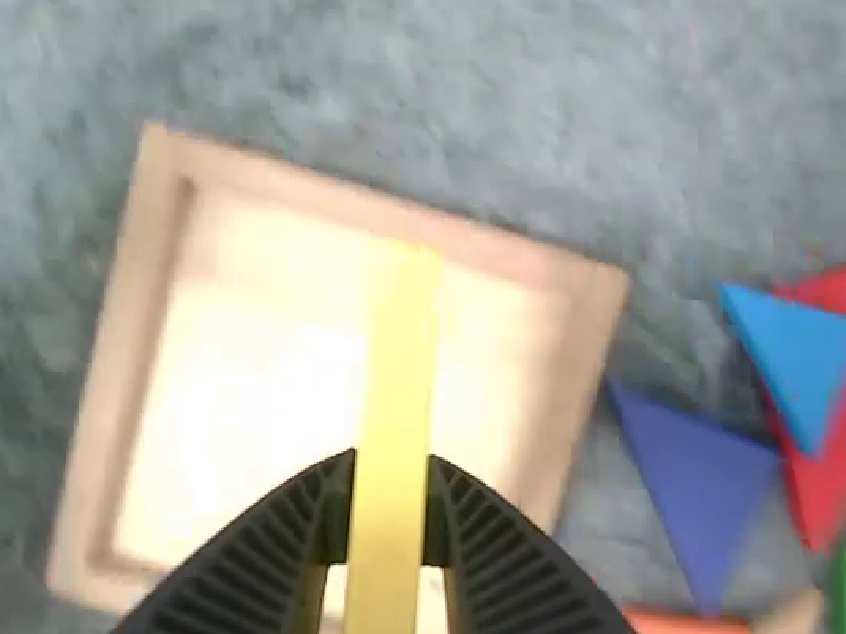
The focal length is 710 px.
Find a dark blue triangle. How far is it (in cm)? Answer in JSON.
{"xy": [696, 472], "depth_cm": 18.3}
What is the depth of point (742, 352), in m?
0.19
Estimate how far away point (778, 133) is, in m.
0.18
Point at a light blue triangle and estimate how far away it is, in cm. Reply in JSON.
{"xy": [796, 360], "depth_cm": 17.2}
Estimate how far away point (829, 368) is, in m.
0.17
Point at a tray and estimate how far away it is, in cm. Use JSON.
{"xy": [128, 324], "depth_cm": 17.8}
